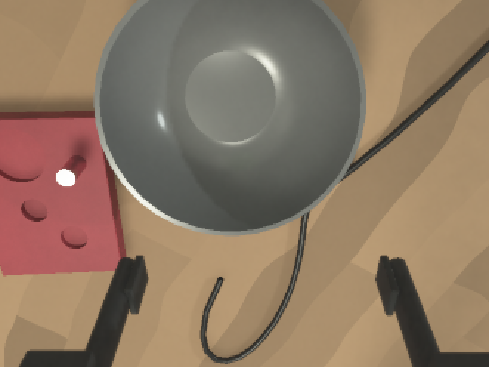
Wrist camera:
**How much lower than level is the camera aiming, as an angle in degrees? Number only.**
66

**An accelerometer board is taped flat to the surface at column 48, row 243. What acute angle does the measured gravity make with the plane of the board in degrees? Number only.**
90

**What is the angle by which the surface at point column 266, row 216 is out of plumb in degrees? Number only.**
17

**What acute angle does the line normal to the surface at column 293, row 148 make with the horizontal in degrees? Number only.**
43

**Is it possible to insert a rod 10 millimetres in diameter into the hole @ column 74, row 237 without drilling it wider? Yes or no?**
yes

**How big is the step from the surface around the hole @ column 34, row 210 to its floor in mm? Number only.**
6

